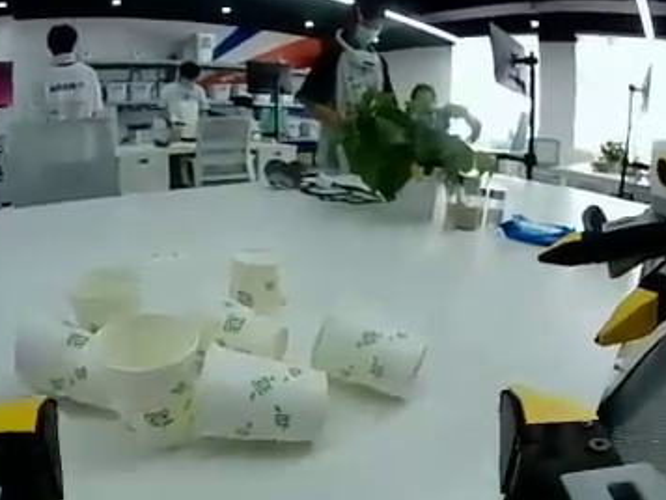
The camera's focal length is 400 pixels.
I'd like the distance from the camera to the spot at pixel (489, 155).
Answer:
Approximately 0.90 m.
Not the pixel distance, the real one: how far is the spot at pixel (286, 90) from the spot at pixel (489, 155)?
Answer:
Best guess: 4.01 m.
depth of the spot at pixel (124, 122)
Answer:
4.52 m, roughly.
Ranking the spot at pixel (424, 55) and the spot at pixel (286, 90) by distance from the camera, which comes out farther?
Answer:
The spot at pixel (424, 55) sits farther back.
What's nearer the camera in this picture, the spot at pixel (368, 471) or the spot at pixel (256, 228)?
Answer:
The spot at pixel (368, 471) is closer to the camera.
